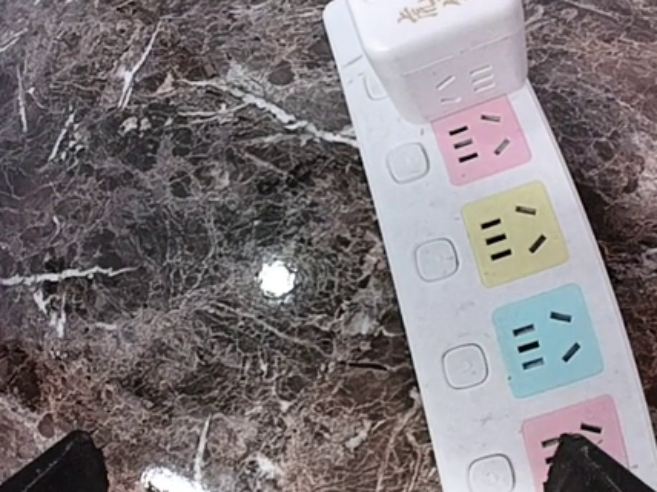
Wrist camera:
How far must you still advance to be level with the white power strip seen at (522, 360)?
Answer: 2.7 inches from the fingertips.
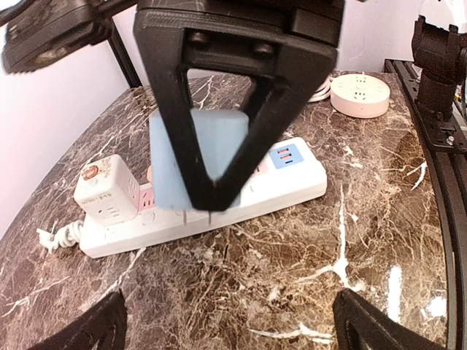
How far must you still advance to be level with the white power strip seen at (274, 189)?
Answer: 6.4 inches from the fingertips.
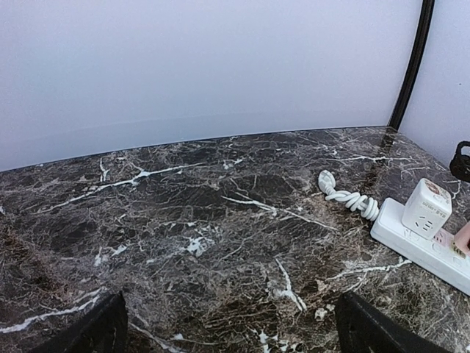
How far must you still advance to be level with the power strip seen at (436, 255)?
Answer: 4.8 inches from the fingertips.
